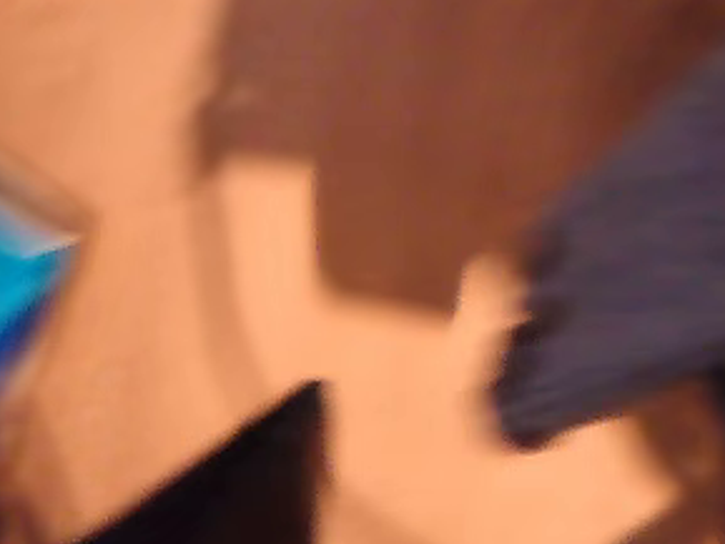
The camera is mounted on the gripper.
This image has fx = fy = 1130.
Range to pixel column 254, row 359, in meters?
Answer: 0.258
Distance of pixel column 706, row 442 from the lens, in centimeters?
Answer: 20.7
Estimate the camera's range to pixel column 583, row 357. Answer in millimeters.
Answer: 149
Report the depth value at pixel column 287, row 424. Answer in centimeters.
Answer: 12.1
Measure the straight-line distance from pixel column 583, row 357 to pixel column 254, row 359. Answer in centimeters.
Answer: 12.1
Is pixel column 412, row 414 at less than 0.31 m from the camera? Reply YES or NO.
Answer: YES
